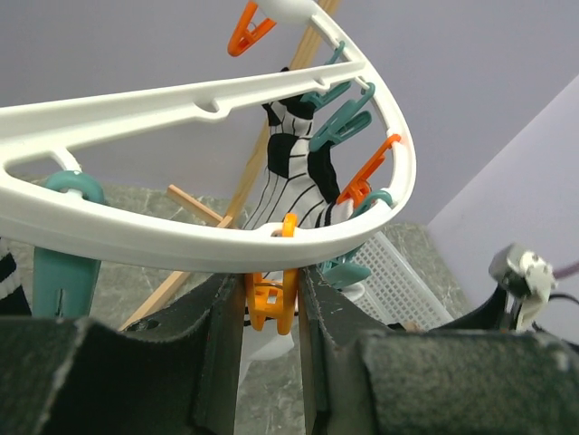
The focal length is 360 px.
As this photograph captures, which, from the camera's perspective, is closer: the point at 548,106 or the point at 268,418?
the point at 268,418

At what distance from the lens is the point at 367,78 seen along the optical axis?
27.0 cm

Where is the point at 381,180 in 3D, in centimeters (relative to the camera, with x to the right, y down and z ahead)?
(22.6, -9.5, 86.0)

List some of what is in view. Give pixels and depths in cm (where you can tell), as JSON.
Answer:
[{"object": "orange clip", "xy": [271, 308], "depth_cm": 14.8}, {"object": "hanger", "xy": [163, 240]}]

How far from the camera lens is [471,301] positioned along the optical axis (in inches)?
35.38

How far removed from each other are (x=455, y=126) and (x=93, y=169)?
0.75 meters

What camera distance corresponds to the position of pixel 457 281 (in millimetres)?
934

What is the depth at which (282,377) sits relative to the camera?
546 mm

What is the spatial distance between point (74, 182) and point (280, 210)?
24.4 centimetres

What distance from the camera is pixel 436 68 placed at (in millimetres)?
658

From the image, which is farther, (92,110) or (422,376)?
(92,110)

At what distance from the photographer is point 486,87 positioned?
72.2cm

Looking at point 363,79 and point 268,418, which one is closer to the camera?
point 363,79

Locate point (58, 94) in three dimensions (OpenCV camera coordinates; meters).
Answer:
(-0.347, -0.188, 0.528)

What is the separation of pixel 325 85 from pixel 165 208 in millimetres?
522

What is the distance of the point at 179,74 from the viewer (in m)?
0.55

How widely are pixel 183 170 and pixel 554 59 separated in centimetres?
77.9

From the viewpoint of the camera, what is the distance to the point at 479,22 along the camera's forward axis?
0.61m
